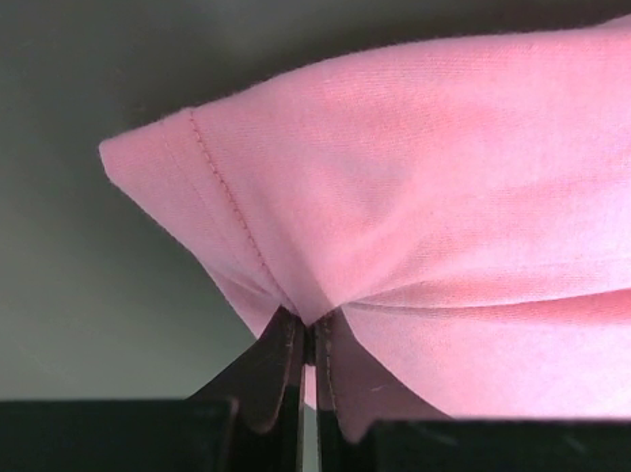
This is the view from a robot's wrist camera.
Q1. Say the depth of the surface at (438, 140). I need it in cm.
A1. Roughly 10.7 cm from the viewpoint.

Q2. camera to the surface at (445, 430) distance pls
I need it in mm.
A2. Close to 33 mm.

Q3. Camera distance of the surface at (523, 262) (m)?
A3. Depth: 0.128 m.

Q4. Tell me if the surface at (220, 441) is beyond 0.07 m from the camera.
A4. no

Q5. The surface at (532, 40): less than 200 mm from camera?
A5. yes

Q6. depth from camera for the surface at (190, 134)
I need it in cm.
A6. It's 11.1 cm away.

